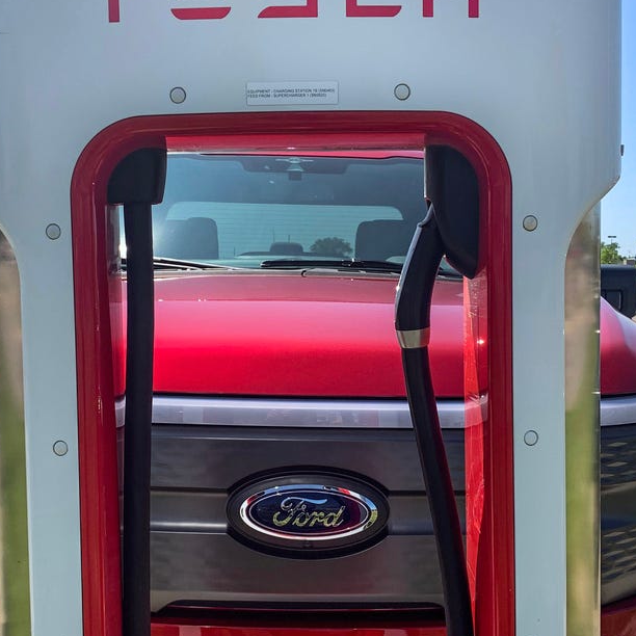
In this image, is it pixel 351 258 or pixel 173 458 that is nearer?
pixel 173 458

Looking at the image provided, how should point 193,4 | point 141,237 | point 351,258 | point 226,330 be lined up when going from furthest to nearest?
point 351,258 → point 226,330 → point 141,237 → point 193,4

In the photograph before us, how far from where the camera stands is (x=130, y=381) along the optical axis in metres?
1.46

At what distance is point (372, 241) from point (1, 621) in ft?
5.43

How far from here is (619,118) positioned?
1345mm

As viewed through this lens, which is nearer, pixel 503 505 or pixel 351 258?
pixel 503 505

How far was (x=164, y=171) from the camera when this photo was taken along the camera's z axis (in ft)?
4.74

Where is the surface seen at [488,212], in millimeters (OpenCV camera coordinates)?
(257, -159, 1335)

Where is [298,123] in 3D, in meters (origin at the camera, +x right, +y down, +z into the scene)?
(-0.03, -0.28, 1.28)

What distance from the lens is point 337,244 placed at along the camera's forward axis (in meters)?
2.76

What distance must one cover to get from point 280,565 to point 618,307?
4.40 ft

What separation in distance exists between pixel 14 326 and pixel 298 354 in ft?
1.85

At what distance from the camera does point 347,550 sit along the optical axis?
166 cm

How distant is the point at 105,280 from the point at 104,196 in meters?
0.13

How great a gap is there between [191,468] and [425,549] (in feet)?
1.55

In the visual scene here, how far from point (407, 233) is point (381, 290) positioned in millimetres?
656

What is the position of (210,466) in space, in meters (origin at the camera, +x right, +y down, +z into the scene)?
(-0.20, 0.28, 1.66)

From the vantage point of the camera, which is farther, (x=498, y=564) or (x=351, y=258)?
(x=351, y=258)

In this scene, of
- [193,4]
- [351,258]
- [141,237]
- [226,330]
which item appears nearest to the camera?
[193,4]

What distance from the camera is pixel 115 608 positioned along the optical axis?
1.43 m

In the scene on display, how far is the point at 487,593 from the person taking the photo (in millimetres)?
1422

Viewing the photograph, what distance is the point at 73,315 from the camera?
1320mm

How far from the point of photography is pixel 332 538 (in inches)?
64.9
